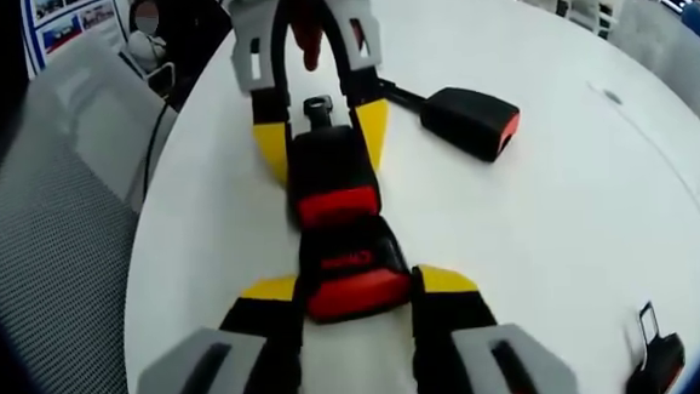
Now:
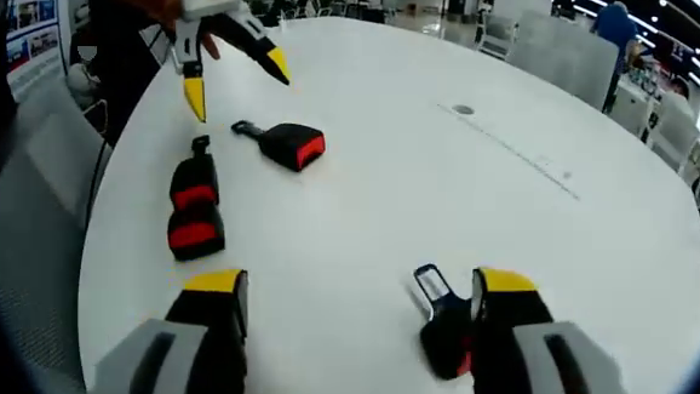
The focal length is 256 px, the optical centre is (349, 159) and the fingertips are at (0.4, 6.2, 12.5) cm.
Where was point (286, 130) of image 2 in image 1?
[464, 100]
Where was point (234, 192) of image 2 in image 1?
[394, 181]
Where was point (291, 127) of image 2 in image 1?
[469, 96]
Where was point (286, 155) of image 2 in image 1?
[479, 137]
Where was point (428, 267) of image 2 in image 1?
[648, 306]
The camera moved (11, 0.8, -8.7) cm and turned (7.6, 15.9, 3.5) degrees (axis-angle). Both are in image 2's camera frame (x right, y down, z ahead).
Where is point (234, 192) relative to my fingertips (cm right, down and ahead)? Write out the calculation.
In image 1: (394, 181)
Lens distortion: too large to triangulate
Estimated depth ~ 24.8 cm
Right of the camera ~ -12.1 cm
Down from the camera ~ 3.5 cm
Offset = (right, down, depth) - fingertips = (-12.1, 3.5, 24.8) - (0.4, 6.2, 12.5) = (-12.5, -2.7, 12.3) cm
Would the fingertips close on that exact spot? no
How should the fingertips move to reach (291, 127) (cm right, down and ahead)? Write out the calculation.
In image 1: (469, 96)
Lens distortion: too large to triangulate
Estimated depth ~ 29.8 cm
Right of the camera ~ -7.0 cm
Down from the camera ~ -3.7 cm
Offset = (right, down, depth) - fingertips = (-7.0, -3.7, 29.8) - (0.4, 6.2, 12.5) = (-7.4, -9.9, 17.3) cm
Would the fingertips close on that exact spot? no
